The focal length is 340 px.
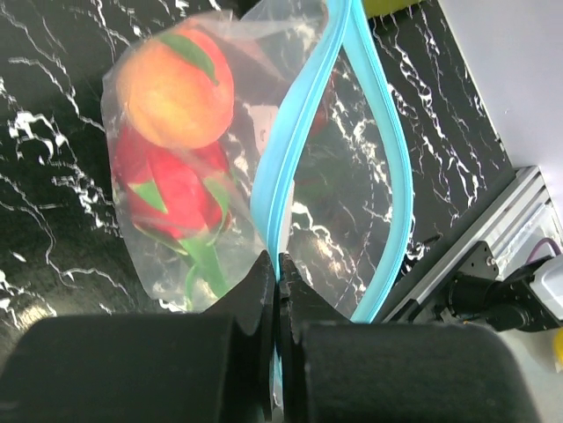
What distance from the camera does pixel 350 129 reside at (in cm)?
42.8

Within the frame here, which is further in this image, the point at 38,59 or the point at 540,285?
the point at 540,285

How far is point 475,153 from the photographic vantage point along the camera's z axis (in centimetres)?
56.0

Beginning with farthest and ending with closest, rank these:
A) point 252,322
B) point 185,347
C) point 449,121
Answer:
point 449,121 → point 252,322 → point 185,347

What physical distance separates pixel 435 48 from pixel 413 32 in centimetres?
4.7

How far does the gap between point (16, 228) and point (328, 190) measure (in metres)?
0.321

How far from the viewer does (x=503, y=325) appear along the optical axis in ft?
1.369

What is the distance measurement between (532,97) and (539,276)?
1.160ft

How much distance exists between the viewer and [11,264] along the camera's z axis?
0.950ft

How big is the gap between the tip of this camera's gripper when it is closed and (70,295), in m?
0.253

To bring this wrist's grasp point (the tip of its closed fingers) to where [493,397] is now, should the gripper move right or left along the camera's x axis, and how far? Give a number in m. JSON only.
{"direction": "right", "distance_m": 0.021}

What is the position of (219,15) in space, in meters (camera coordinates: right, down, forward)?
(-0.070, -0.219, 0.375)

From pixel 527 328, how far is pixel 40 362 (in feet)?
1.649

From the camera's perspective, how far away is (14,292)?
0.290 meters

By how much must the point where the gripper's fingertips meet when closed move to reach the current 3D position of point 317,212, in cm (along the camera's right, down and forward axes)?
(4.4, -2.2, 27.4)

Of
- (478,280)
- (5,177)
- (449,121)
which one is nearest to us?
(5,177)

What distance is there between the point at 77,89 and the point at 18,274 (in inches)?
6.80

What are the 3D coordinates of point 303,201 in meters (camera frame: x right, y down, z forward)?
(0.026, -0.016, 0.416)

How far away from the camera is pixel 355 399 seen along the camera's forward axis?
30 millimetres

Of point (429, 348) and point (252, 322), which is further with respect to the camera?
point (252, 322)

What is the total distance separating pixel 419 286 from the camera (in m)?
0.499

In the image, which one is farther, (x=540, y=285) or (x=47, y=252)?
(x=540, y=285)

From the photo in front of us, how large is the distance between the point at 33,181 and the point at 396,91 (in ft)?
1.474

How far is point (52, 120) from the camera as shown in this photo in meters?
0.305

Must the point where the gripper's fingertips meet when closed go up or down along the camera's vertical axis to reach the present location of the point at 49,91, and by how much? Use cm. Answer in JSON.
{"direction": "up", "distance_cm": 13.0}

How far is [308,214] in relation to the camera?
418 millimetres

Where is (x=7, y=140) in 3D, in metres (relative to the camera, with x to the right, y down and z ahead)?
(-0.236, -0.063, 0.290)
